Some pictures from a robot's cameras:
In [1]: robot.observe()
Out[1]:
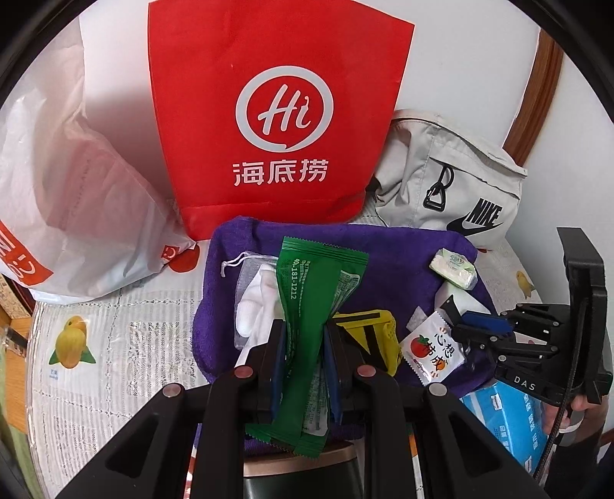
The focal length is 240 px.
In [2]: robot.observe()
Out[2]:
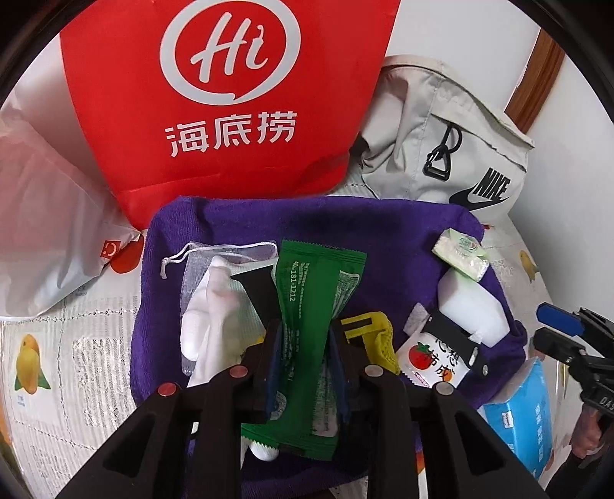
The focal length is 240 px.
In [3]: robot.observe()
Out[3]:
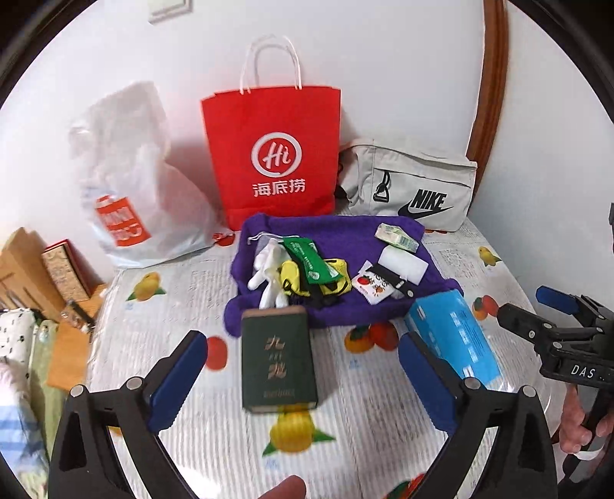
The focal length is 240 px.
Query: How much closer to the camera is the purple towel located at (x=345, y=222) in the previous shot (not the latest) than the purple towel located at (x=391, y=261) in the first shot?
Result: 7.2 cm.
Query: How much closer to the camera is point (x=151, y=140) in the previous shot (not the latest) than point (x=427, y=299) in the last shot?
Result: 17.1 cm.
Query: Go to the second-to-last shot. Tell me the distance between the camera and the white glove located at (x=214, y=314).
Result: 12.0 cm.
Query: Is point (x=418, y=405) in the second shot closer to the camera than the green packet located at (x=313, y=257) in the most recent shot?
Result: Yes.
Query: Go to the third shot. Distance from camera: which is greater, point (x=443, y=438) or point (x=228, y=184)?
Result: Point (x=228, y=184).
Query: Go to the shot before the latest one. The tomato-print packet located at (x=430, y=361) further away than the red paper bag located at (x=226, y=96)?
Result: Yes.
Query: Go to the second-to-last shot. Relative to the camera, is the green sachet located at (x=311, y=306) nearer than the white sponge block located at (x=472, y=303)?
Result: Yes.
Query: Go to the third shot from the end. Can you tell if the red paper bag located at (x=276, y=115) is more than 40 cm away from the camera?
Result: No.
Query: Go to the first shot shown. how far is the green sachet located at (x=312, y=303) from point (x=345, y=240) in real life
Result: 15.8 cm.
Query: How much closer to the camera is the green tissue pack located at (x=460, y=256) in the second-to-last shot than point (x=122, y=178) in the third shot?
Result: 7.4 cm.
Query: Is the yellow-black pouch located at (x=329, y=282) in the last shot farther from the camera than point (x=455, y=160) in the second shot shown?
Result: Yes.
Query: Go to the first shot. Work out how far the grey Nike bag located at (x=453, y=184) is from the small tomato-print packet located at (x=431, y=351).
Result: 21.2 cm.
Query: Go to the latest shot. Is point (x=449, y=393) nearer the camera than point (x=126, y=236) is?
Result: Yes.
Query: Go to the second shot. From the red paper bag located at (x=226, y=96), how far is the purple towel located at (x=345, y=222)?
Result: 14.7 cm.
